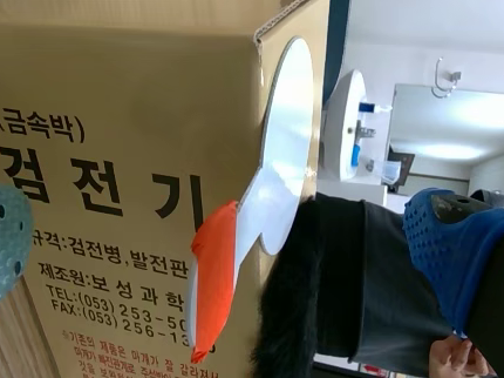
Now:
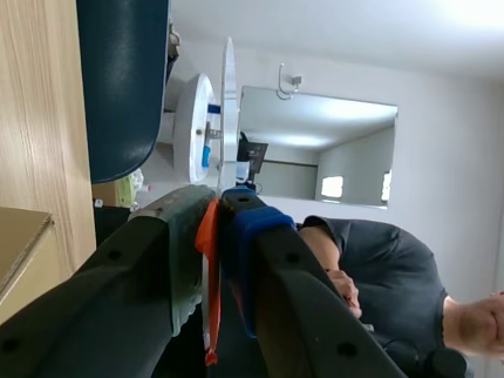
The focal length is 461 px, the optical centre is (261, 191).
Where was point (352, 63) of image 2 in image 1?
out of view
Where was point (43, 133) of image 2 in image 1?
hidden
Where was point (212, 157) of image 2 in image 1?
[362, 156]
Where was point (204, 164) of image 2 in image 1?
[353, 163]
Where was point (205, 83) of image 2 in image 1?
[358, 80]
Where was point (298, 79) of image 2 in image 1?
[457, 74]
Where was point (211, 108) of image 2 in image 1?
[362, 107]
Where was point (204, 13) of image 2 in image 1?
[359, 10]
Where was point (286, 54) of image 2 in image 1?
[444, 49]
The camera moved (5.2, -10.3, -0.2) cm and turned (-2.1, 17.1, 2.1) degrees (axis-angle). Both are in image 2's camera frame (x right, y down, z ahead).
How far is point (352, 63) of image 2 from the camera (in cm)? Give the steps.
Match in image 1: out of view, so can't triangulate
Estimated depth ≈ 260.7 cm
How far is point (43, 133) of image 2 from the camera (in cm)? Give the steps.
Match in image 1: hidden, so can't triangulate
Estimated depth ≈ 40.2 cm
